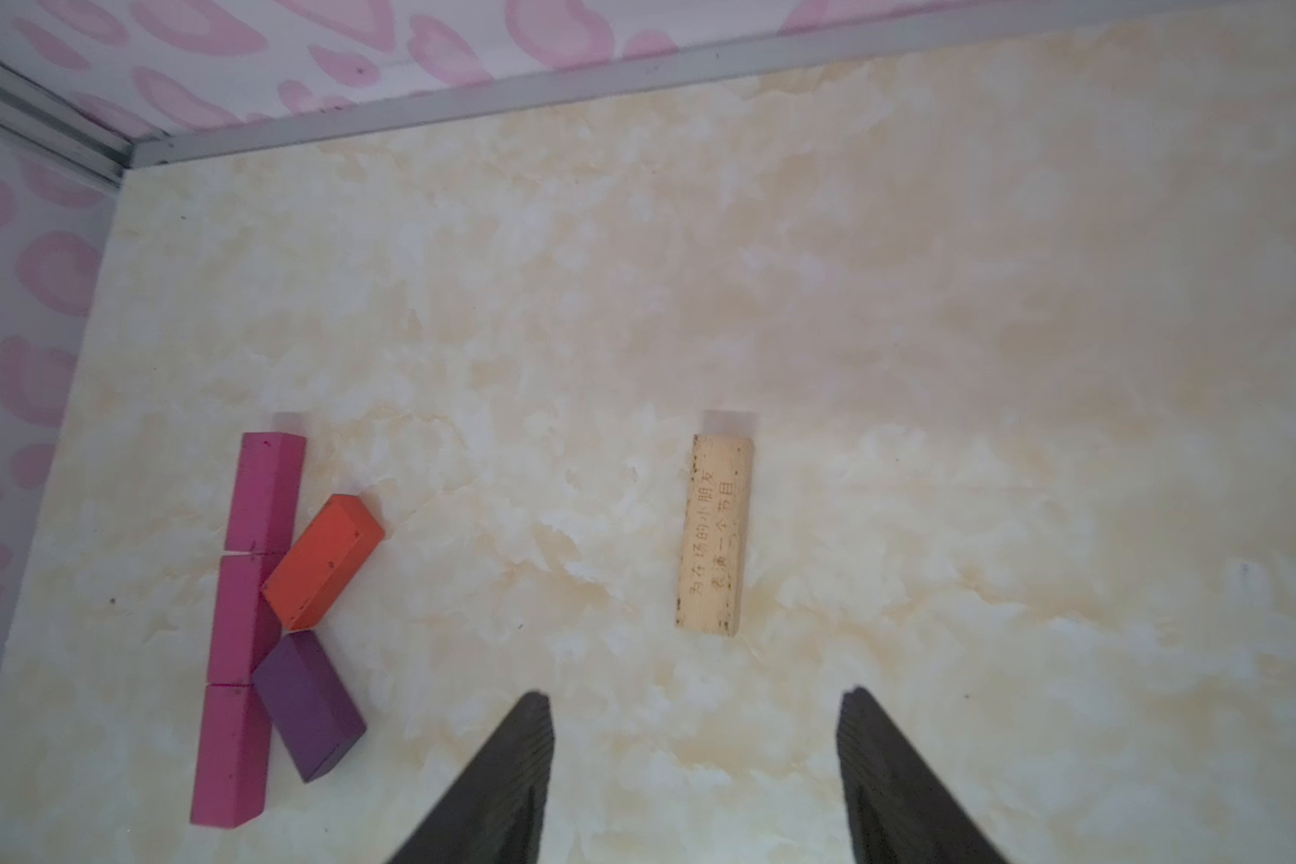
> Is the plain wood block at (715, 535) too wide to be grasped by fingers that can open only to 1.5 cm? True or false?
true
> Horizontally in the photo, is the path from the purple block at (310, 706) to the plain wood block at (715, 535) to the right or to the left?
right
> Which way must the orange-red block at (325, 562) move to reach the plain wood block at (715, 535), left or right?
right
> To be placed on the orange-red block at (325, 562), does the purple block at (310, 706) have to go down or up in the frame?
up
> Would the orange-red block at (325, 562) be too wide to fit between fingers spread 2 cm apart? True or false?
true
